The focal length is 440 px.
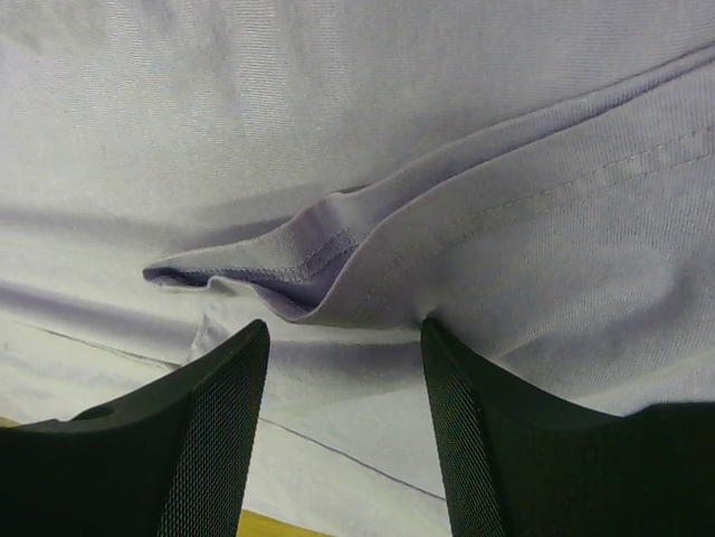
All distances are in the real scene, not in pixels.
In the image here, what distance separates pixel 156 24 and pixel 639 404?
0.18 metres

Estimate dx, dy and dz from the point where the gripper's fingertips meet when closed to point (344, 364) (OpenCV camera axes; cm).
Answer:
(0.0, 1.7, 2.2)

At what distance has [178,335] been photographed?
19.9 centimetres

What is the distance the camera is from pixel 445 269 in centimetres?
13.3

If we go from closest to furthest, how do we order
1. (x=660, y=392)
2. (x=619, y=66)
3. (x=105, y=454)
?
(x=105, y=454) → (x=619, y=66) → (x=660, y=392)

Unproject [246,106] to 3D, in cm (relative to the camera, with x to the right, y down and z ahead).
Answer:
(-3.3, -4.7, 12.6)

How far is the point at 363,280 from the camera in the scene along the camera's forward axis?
139mm

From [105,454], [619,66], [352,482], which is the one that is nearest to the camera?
[105,454]

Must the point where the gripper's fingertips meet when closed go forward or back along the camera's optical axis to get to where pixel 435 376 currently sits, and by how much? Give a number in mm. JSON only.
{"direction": "back", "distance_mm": 25}

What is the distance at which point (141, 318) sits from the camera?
0.20 metres

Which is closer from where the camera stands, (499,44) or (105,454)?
(105,454)

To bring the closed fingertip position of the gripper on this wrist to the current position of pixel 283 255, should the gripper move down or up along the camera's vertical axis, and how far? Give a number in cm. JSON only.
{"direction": "up", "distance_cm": 2.5}

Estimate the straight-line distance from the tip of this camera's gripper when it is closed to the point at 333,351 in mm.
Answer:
24

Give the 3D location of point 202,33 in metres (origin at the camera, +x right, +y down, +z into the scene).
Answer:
(-0.043, -0.064, 0.118)

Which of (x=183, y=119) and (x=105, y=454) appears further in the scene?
(x=183, y=119)

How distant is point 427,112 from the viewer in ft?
0.36

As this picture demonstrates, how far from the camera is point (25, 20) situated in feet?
0.44

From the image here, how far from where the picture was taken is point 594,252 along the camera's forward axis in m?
0.11

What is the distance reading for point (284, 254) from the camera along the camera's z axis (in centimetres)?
14.5

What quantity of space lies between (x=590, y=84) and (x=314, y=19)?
6.6 cm

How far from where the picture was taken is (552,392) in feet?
0.46

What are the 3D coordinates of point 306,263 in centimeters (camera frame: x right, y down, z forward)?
(-1.8, -0.2, 14.5)

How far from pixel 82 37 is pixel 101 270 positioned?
9.9cm

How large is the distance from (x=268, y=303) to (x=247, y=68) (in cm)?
7.5

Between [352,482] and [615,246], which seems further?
[352,482]

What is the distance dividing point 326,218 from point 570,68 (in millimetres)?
75

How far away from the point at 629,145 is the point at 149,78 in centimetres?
13.2
